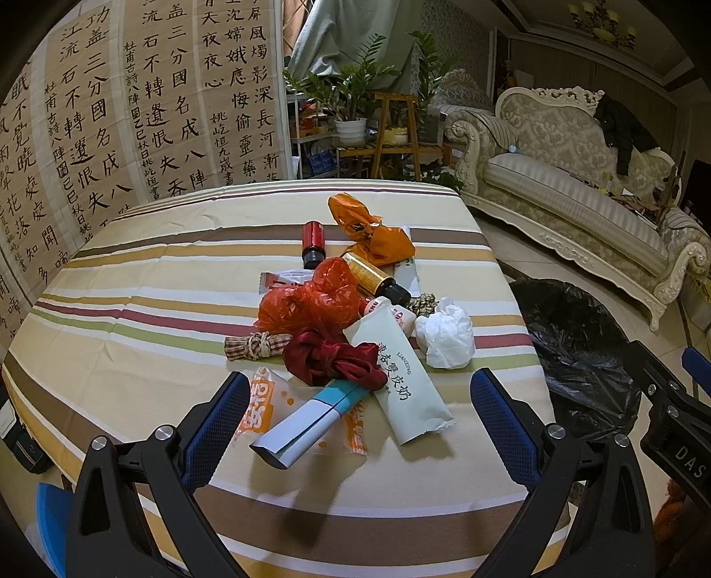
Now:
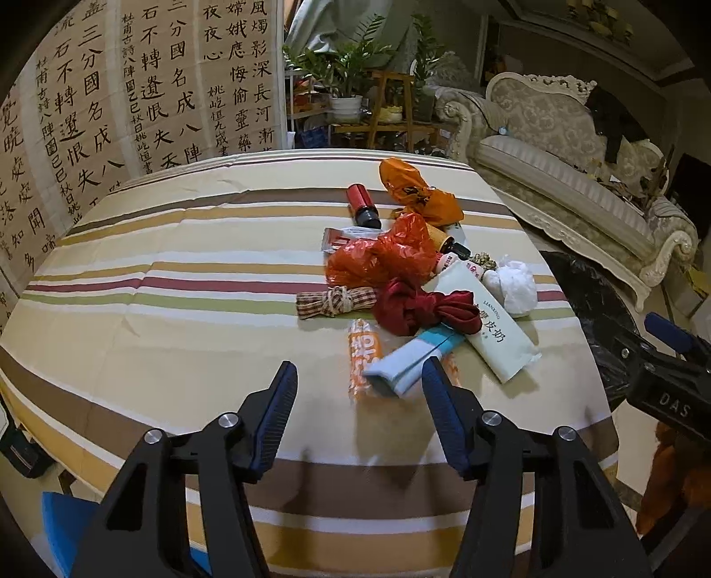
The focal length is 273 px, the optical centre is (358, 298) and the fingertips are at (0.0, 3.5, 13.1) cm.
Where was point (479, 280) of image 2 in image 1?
[403, 328]
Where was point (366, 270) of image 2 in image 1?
[283, 318]
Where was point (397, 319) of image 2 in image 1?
[302, 369]
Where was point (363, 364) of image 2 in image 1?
[252, 410]
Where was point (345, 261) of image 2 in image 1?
[268, 308]
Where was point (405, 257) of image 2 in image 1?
[320, 305]
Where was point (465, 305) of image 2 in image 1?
[359, 362]
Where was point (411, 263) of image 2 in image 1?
[325, 312]
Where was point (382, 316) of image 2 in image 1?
[289, 365]
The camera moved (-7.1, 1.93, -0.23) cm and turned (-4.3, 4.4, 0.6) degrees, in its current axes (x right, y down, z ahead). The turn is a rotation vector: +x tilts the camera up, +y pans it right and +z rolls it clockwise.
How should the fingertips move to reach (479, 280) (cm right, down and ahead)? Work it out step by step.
Same point in image 1: (403, 328)
Lens distortion: too large to triangulate
Depth by eye ≈ 18.4 cm
Right of the camera ≈ 8.8 cm
Down from the camera ≈ -1.3 cm
From the fingertips = (right, down, depth) - fingertips = (8.8, -1.3, 18.4) - (0.0, 3.5, 13.1) = (8.8, -4.8, 5.3) cm
Would the fingertips close on that exact spot? no
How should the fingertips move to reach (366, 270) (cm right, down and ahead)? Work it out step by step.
Same point in image 1: (283, 318)
Lens distortion: small
With the camera's turn undone = (283, 318) rotated by (4.3, -4.4, -0.6) degrees = (260, 299)
Disparity in x = 260 - 366 = -106 px
Pixels from centre = 260 - 358 = -98 px
Depth = (focal length · move right - pixels from centre · move ahead) / disparity = (273 · (-7.1) - (-98) · (-0.23)) / (-106) = (-1938.3 - 22.54) / (-106) = -1960.84 / (-106) = 18.5 cm
Right of the camera = (x - centre x) · depth / focal length = (366 - 358) · 18.5 / 273 = 0.5 cm
Down from the camera = (y - centre y) · depth / focal length = (270 - 298) · 18.5 / 273 = -1.9 cm
From the fingertips = (right, down, depth) - fingertips = (0.5, -1.9, 18.5) - (0.0, 3.5, 13.1) = (0.5, -5.4, 5.4) cm
Would the fingertips close on that exact spot? no
